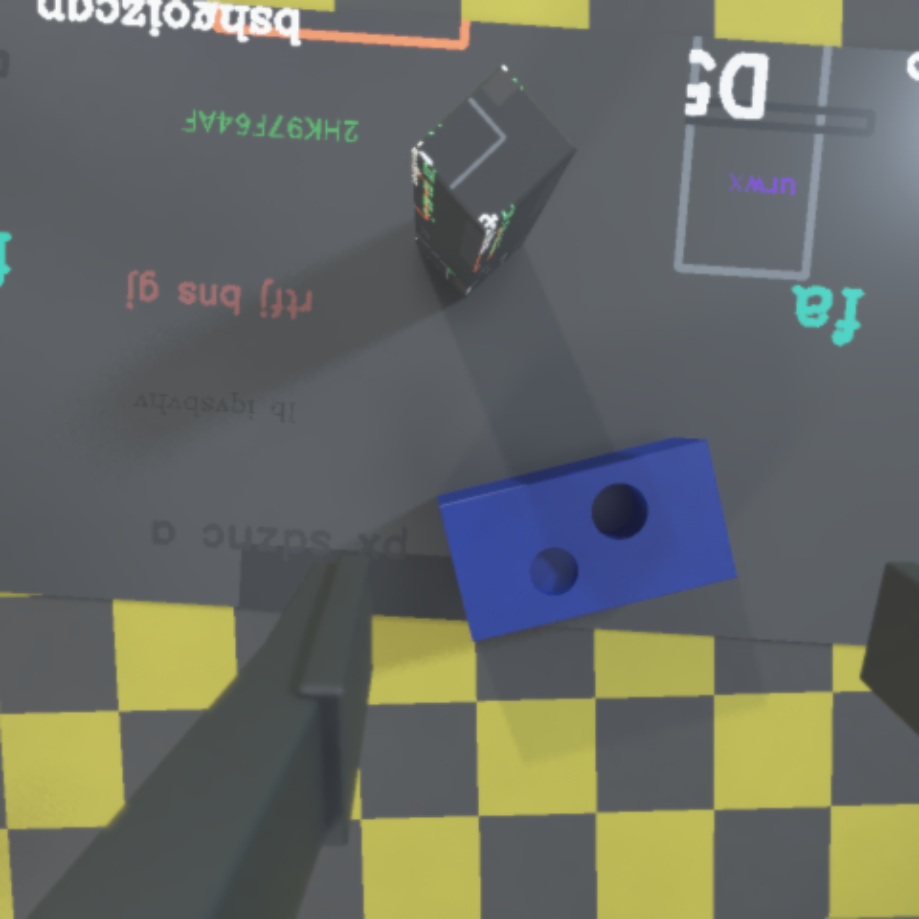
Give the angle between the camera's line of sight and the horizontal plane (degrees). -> 85°.
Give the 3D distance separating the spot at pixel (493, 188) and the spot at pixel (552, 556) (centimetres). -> 13.2 centimeters.
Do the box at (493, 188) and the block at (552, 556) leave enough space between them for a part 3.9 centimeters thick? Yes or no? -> Yes.
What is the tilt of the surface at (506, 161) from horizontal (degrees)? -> 0°.
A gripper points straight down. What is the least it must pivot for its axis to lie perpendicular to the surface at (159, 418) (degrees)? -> 0°.
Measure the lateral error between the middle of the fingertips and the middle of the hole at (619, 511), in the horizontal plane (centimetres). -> 3.9 centimeters.
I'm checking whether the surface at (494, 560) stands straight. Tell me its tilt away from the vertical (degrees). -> 90°.
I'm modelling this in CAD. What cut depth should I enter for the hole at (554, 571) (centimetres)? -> 0.5 centimeters.
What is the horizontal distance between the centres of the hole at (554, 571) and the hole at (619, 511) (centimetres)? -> 3.2 centimeters.
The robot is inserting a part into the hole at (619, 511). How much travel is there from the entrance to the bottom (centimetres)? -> 1.7 centimeters.
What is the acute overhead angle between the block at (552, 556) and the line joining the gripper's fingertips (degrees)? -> 15°.
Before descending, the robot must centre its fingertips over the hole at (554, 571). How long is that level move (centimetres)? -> 2.8 centimeters.
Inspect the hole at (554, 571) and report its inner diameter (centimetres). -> 1.8 centimeters.
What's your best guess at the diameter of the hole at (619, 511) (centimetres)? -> 2.1 centimeters.
